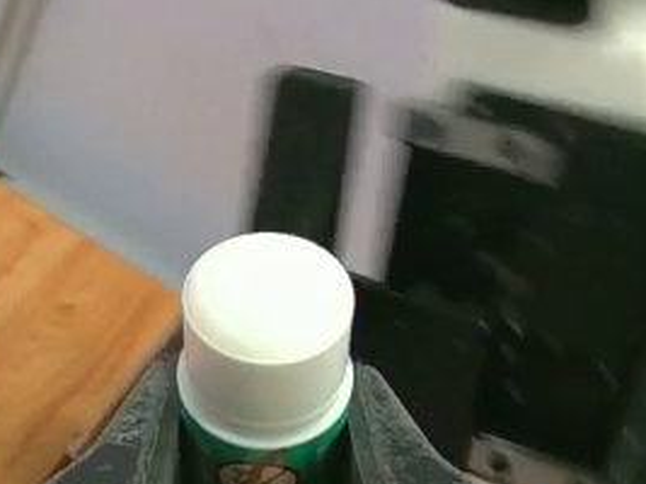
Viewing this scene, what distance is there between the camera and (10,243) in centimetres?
79.9

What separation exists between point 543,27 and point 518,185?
35 millimetres

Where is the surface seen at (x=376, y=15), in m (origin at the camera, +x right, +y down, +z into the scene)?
(0.038, -0.166, 0.777)

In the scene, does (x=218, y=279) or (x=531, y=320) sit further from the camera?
(x=531, y=320)

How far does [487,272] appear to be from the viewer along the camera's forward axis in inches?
9.77

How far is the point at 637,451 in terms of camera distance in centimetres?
20.6

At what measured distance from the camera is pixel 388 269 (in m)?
0.261

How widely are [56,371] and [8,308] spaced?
64 mm

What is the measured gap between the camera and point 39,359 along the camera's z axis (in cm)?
72.4

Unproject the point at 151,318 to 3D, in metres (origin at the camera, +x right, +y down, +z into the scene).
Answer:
(-0.135, 0.060, 0.812)

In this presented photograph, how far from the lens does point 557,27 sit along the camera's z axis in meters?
0.225

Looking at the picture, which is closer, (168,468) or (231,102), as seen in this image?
(168,468)

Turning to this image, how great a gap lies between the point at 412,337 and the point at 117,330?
0.559 m

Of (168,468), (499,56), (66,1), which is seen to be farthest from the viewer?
(66,1)

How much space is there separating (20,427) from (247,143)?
30.5 centimetres

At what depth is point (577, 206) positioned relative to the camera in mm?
232

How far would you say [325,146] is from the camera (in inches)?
9.27

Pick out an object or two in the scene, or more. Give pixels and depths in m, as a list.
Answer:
- green glue stick (264, 470): 0.113 m
